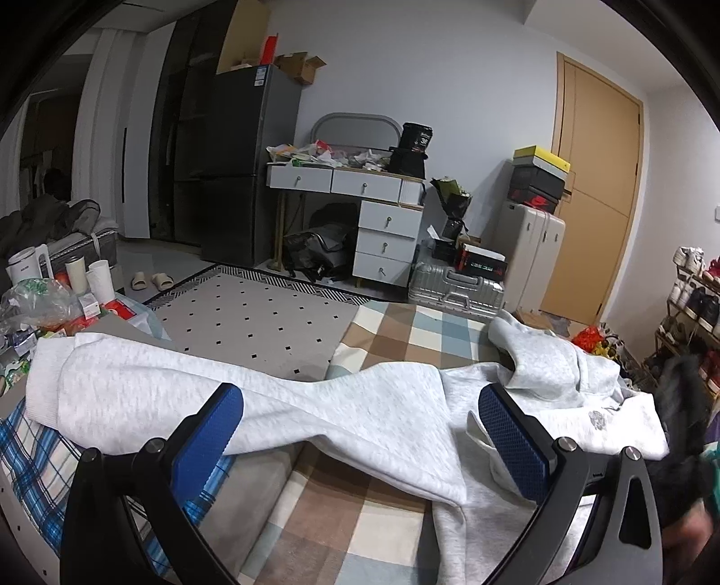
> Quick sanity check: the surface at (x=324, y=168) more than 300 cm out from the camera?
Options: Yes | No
No
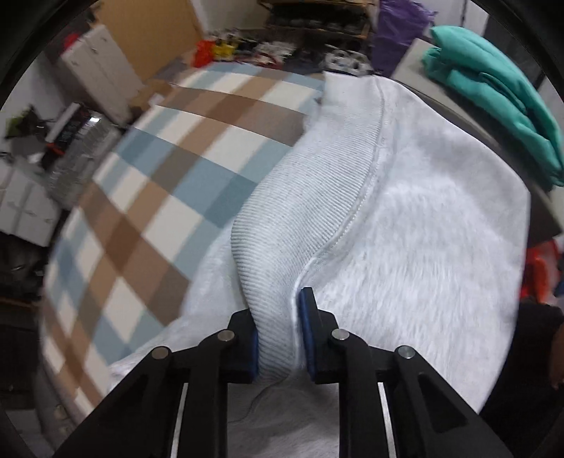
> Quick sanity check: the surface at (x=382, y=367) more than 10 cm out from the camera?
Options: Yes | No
No
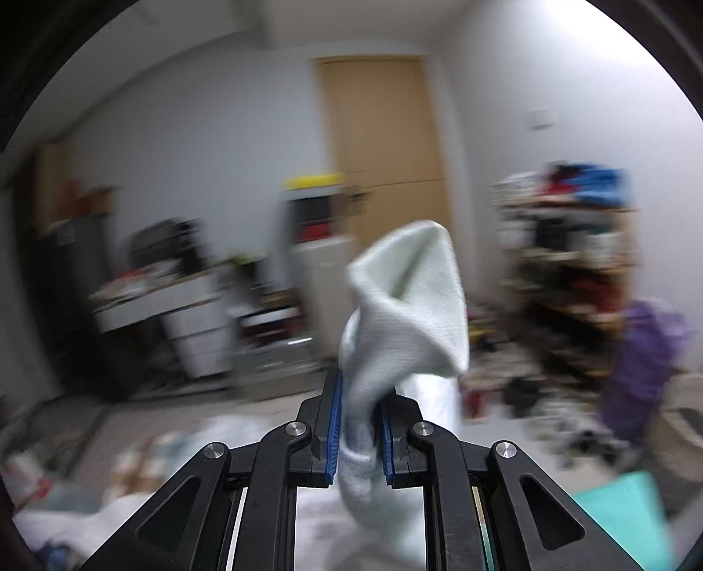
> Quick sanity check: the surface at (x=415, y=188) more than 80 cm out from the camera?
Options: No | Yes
Yes
